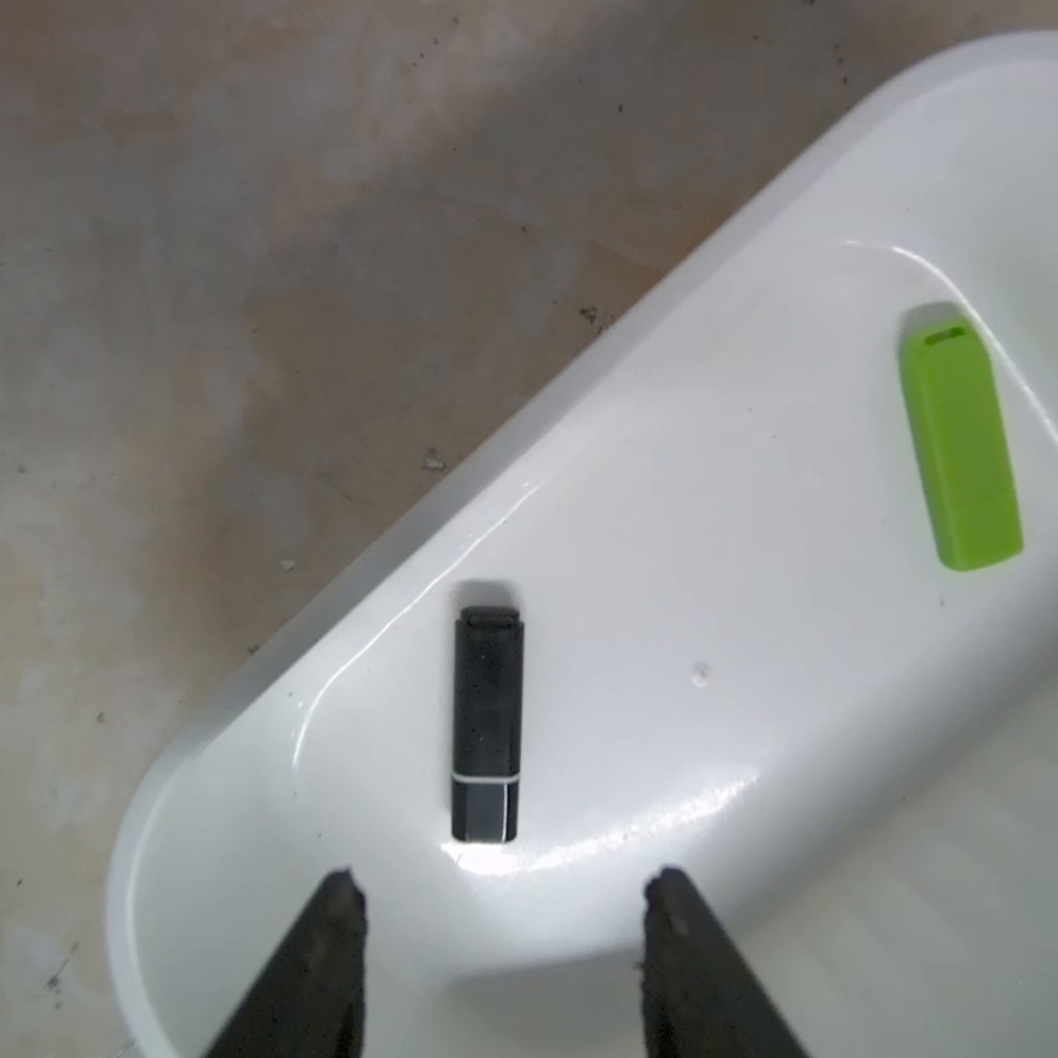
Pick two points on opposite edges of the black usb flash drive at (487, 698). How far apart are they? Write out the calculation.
True size ≈ 5.8 cm
Edges: (483, 843), (490, 605)
Size in pixels = √((490 - 483)² + (843 - 605)²) = 238 px
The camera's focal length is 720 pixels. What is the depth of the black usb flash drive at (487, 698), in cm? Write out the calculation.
Distance = focal length · true size / size in pixels = 720 · 5.8 / 238 = 17.5 cm
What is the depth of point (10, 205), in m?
0.175
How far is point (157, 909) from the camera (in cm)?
13.6
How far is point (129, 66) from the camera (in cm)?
17.2
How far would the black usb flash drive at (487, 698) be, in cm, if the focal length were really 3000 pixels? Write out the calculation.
Distance = focal length · true size / size in pixels = 3000 · 5.8 / 238 = 73.1 cm
